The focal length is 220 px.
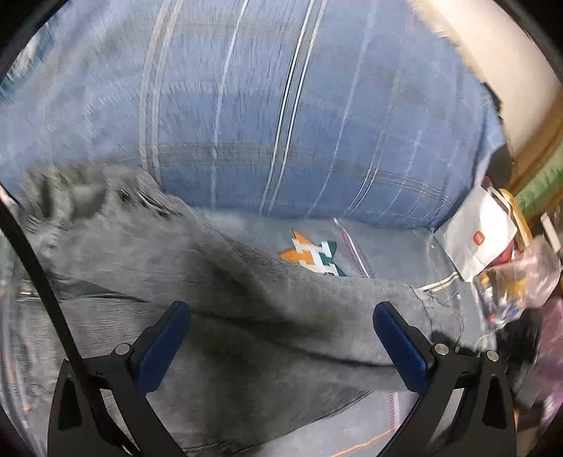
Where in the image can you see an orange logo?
[475,239]

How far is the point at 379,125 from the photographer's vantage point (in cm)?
27.0

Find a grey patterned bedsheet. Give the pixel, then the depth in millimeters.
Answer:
[380, 246], 361 millimeters

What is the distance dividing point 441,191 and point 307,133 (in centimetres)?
39.4

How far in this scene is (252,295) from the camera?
191 mm

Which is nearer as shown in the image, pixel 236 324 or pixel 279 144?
pixel 236 324

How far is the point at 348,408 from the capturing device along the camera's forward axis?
0.581 feet

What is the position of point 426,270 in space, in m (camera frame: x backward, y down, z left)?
(-0.373, 0.064, -0.302)

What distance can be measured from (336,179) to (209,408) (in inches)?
13.05

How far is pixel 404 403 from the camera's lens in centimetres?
19.9

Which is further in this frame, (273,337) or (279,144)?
(279,144)

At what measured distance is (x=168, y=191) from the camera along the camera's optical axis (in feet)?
0.804

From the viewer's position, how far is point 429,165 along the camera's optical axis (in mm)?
351

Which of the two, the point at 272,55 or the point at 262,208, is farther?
the point at 262,208

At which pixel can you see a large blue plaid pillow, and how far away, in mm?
[282, 116], 229 mm

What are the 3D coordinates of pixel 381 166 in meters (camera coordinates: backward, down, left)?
(-0.321, -0.123, -0.169)

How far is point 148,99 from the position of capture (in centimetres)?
16.3

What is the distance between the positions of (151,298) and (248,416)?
0.443 feet

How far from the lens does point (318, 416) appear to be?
15.9 centimetres

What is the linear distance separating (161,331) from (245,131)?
0.226 metres
